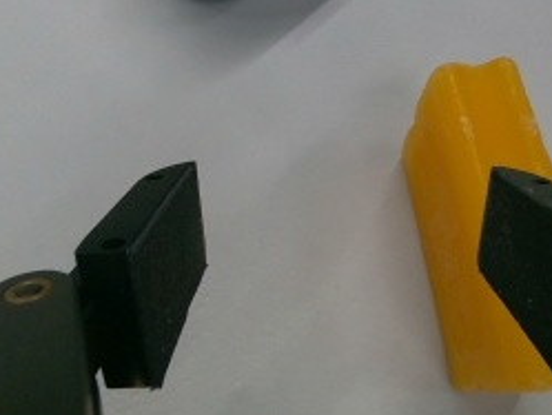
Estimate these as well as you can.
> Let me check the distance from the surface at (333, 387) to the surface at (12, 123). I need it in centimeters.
19.2
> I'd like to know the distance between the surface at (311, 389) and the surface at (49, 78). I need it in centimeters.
19.4
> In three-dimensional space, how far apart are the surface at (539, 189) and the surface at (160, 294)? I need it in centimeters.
7.3
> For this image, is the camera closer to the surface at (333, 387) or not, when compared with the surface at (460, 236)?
No
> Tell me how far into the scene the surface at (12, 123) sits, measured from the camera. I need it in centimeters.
23.8
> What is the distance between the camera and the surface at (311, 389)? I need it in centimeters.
18.7
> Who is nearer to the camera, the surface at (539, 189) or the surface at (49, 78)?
surface at (539, 189)
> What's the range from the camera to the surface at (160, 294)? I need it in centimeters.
8.5
